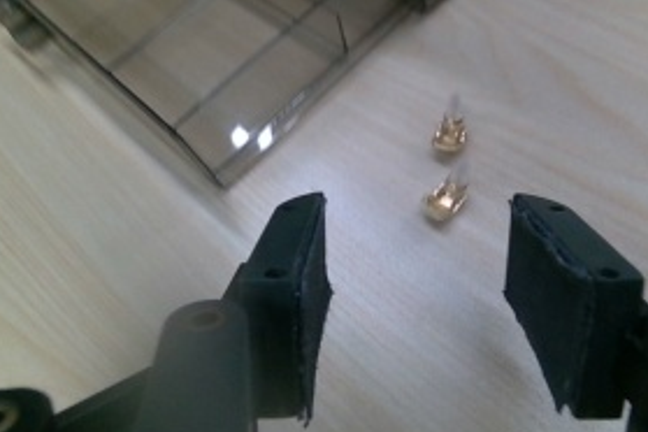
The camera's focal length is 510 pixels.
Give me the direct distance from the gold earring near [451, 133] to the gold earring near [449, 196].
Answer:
2.2 cm
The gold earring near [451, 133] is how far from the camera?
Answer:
16.0 cm
